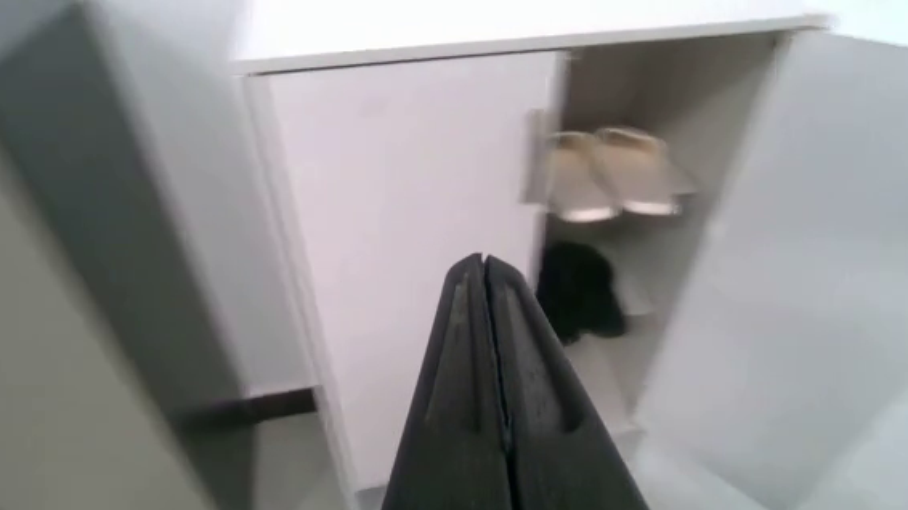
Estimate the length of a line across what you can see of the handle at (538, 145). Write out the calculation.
Actual span ~ 10.3 cm
Opposite edges: (535, 202), (540, 109)
Apparent span = sqrt((540 - 535)**2 + (202 - 109)**2) = 93 px
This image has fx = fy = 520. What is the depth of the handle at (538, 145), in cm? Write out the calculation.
Distance = focal length * actual span / apparent span = 520 * 10.3 / 93 = 57.6 cm
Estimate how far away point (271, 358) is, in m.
1.041
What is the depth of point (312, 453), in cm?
107.3
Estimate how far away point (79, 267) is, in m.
0.517
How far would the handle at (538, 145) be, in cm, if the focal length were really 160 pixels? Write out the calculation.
Distance = focal length * actual span / apparent span = 160 * 10.3 / 93 = 17.7 cm
